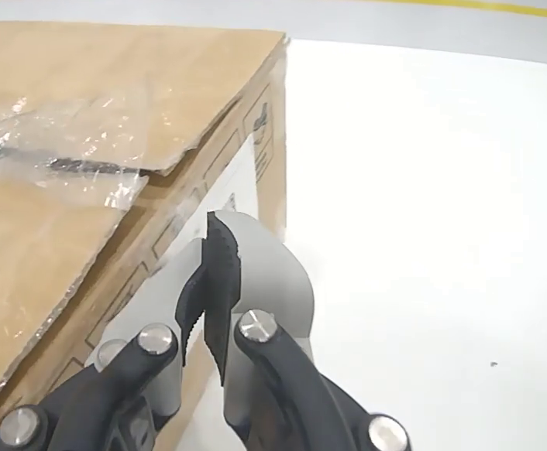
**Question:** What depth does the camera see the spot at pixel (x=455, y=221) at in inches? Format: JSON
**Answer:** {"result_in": 12.7}

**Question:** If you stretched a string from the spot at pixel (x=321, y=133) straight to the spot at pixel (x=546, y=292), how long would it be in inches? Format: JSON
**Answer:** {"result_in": 9.2}

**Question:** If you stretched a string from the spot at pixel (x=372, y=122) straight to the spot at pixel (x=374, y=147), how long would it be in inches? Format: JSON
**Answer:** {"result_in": 1.5}

